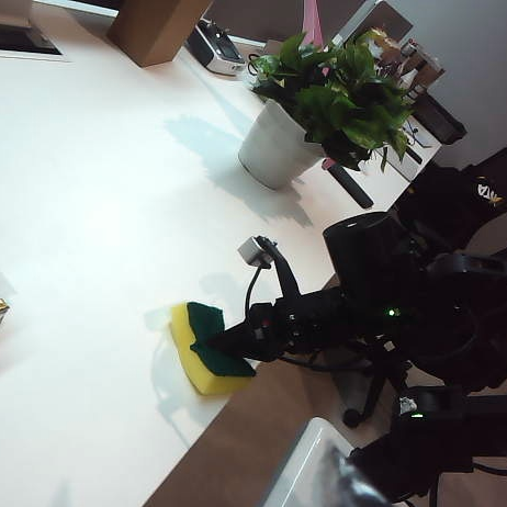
Q: How far must I push the gripper forward so the fingertips line up with the sponge @ (210, 352) (cm)? Round it.
A: 35
Q: How far left/right must the TCP travel to sit in line with the sponge @ (210, 352) (cm)? Round it.
A: right 4
